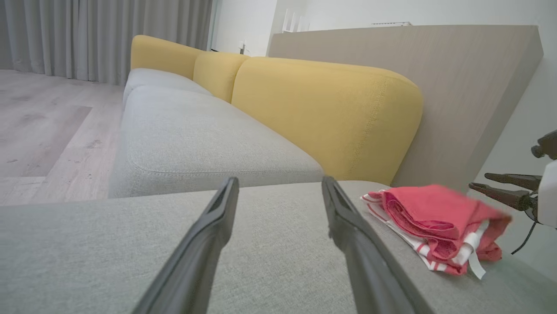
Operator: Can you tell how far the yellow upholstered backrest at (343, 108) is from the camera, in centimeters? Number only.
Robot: 69.4
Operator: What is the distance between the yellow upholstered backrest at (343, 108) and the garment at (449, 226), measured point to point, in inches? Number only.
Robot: 20.0
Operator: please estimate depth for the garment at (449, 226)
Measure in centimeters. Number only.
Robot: 26.2
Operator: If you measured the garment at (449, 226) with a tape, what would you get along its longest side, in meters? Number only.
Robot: 0.225
